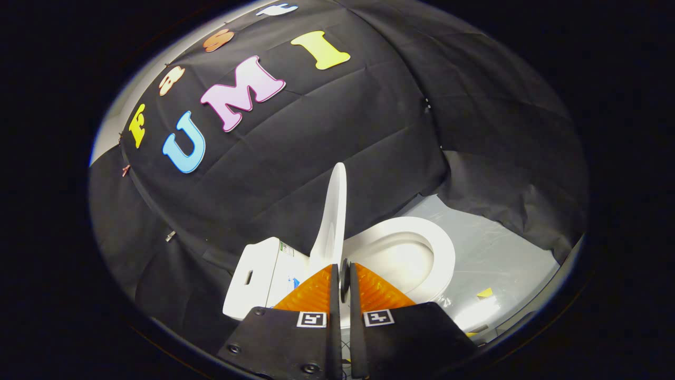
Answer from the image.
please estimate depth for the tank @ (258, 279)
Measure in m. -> 0.404
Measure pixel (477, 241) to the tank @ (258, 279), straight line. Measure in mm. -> 1139
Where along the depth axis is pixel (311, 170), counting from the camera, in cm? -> 83.3
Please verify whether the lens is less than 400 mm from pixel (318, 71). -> Nope.
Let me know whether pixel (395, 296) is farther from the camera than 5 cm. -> Yep.
